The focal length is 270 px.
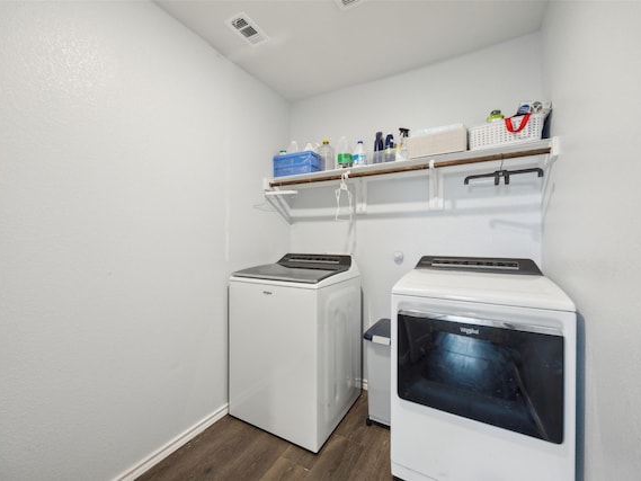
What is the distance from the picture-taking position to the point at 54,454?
105cm

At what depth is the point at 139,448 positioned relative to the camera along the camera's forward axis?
1329mm

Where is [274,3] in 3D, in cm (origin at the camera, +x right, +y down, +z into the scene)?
(-25, -125, 140)

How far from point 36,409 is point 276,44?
7.23ft

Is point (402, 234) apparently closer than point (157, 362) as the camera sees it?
No

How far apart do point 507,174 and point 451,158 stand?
30cm

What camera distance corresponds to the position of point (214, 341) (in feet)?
5.69

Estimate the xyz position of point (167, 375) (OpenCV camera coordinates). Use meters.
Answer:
(-0.85, 0.75, 1.46)

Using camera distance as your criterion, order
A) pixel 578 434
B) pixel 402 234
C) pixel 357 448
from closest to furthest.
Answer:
pixel 578 434 < pixel 357 448 < pixel 402 234

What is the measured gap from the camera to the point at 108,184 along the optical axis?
48.1 inches

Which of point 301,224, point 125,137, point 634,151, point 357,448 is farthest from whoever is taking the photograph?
point 301,224

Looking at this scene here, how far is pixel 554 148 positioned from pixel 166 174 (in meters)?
1.98

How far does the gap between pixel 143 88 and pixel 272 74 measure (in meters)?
1.01

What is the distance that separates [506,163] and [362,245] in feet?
3.51

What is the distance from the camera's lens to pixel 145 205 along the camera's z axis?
137cm

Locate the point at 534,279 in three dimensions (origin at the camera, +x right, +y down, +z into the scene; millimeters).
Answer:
(1048, 193, 1350)

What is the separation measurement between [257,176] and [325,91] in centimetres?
98

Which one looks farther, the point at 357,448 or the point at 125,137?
the point at 357,448

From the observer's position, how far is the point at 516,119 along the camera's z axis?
4.75ft

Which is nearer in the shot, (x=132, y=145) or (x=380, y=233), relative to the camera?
(x=132, y=145)

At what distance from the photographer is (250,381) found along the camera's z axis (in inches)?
66.8

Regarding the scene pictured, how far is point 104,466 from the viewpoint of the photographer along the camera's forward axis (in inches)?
47.1

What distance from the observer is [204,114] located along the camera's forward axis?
1685mm
